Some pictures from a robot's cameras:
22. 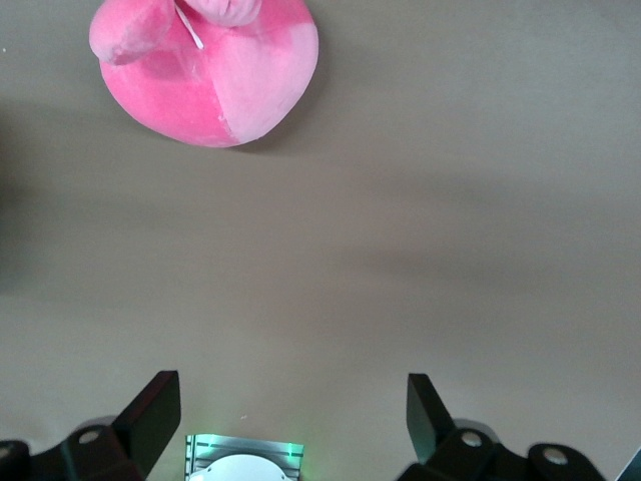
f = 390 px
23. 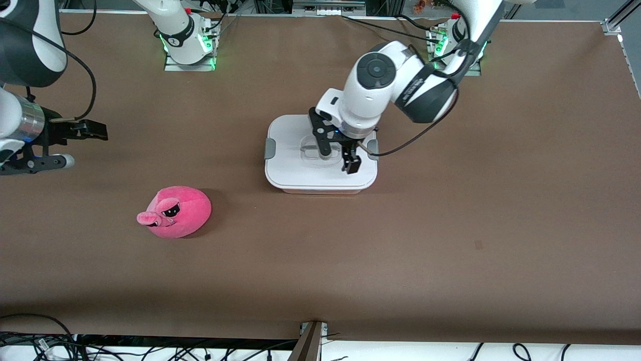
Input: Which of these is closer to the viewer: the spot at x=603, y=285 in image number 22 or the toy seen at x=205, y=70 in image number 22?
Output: the toy seen at x=205, y=70 in image number 22
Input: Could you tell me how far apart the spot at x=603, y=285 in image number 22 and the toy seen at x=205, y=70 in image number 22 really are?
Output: about 56.9 centimetres
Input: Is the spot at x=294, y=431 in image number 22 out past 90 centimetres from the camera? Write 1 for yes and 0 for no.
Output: 0
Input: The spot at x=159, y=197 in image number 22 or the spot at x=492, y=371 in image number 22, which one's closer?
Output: the spot at x=159, y=197 in image number 22
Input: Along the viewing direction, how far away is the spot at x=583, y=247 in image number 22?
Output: about 51.0 centimetres
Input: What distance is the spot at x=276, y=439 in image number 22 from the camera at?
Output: about 64.2 centimetres
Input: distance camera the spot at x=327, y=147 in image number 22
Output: about 44.8 centimetres
